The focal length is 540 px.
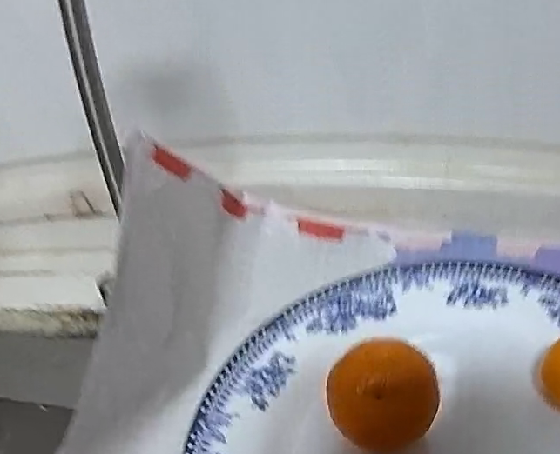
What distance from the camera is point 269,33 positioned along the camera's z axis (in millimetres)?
257

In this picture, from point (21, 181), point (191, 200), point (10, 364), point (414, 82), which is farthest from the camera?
point (21, 181)

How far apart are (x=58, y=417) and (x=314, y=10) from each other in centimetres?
23.6

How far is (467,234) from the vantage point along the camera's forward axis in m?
0.274

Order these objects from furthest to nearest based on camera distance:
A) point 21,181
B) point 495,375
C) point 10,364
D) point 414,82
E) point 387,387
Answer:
point 21,181
point 10,364
point 414,82
point 495,375
point 387,387

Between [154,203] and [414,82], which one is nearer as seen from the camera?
[154,203]

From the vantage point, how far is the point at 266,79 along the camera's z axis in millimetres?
271

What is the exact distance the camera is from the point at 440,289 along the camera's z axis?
24.4 centimetres

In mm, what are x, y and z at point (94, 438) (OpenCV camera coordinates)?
(-73, 75, 182)

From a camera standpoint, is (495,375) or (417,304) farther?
(417,304)

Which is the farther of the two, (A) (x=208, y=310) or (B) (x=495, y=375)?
(A) (x=208, y=310)

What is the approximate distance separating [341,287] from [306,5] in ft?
0.453

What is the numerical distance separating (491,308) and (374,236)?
75 millimetres

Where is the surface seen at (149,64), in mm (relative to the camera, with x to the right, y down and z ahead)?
(-73, -90, 279)

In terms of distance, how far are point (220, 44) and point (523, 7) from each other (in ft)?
0.484

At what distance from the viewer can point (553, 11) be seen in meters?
0.215

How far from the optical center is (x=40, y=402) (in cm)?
25.6

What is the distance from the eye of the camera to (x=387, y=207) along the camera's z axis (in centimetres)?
27.9

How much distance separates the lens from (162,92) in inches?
11.27

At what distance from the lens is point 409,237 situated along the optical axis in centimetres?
27.8

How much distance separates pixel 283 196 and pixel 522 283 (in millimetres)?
132

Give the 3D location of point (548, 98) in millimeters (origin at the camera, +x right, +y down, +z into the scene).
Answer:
(129, -70, 239)

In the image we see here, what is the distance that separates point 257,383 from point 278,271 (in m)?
0.067
